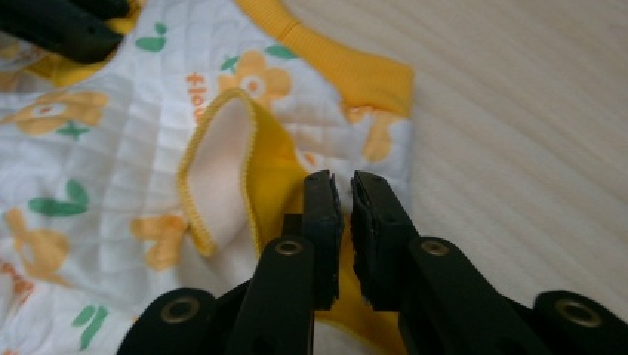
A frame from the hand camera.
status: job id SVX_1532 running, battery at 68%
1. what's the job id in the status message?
the job id is SVX_1532.
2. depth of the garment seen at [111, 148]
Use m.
0.11m.
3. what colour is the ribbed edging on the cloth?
the ribbed edging is yellow.
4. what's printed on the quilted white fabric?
flowers and leaves
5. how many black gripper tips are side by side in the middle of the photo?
there are two gripper tips side by side.
